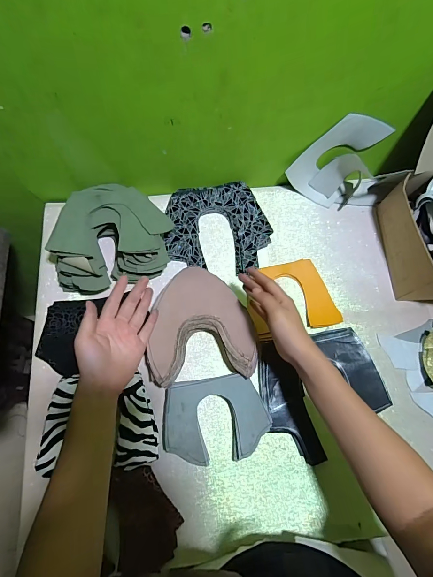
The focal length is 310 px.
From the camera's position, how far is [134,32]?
352 millimetres

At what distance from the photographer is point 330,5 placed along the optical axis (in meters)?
0.346

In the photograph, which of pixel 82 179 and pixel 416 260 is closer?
pixel 416 260

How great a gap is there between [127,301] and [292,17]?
15.38 inches

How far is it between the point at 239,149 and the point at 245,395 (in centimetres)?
40.5

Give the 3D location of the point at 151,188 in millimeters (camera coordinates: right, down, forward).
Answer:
(-125, -193, 597)

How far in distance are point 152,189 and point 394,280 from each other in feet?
1.568

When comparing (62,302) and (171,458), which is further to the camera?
(62,302)

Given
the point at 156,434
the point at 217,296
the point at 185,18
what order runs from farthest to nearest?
the point at 217,296, the point at 156,434, the point at 185,18

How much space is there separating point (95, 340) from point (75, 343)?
22mm

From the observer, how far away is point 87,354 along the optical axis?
362 millimetres

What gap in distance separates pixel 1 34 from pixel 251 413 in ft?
1.854

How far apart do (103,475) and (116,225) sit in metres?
0.366

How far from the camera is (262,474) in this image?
0.468m

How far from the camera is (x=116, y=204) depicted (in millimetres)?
535

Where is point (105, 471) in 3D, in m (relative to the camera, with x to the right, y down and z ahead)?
(-0.122, 0.201, 0.340)

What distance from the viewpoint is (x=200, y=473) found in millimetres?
463

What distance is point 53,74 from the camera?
0.384 meters

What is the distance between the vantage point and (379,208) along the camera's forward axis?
23.48 inches

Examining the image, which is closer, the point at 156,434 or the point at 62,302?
the point at 156,434

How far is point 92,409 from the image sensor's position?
34.8 centimetres

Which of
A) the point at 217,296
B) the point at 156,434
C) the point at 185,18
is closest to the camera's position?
the point at 185,18

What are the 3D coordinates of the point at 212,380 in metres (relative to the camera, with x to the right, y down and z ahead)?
(-0.007, 0.145, 0.487)
